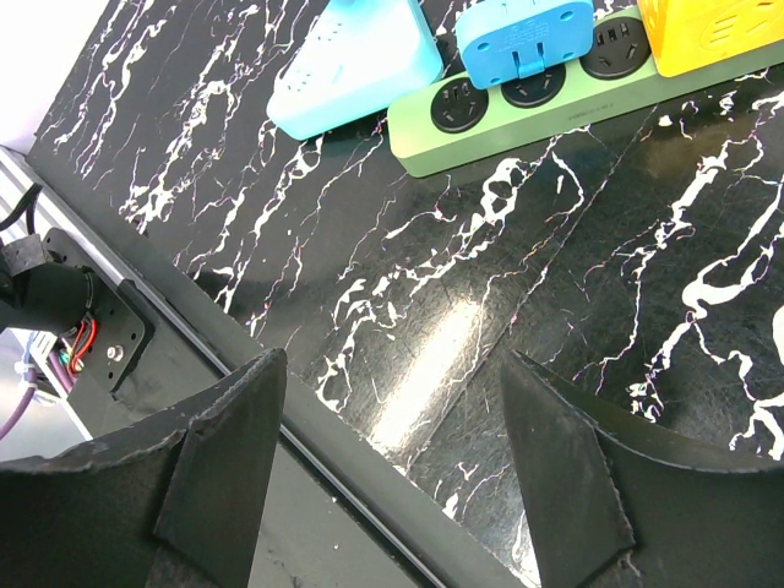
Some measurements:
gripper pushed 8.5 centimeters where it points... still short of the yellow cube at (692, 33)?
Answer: yes
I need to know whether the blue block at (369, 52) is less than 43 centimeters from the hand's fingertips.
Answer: yes
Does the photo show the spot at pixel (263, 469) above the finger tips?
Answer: No.
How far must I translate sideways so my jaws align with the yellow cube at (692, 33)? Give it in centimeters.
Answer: 13.6 centimeters right, approximately.
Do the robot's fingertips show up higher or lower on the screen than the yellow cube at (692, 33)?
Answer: In the shot, the robot's fingertips appear lower than the yellow cube at (692, 33).
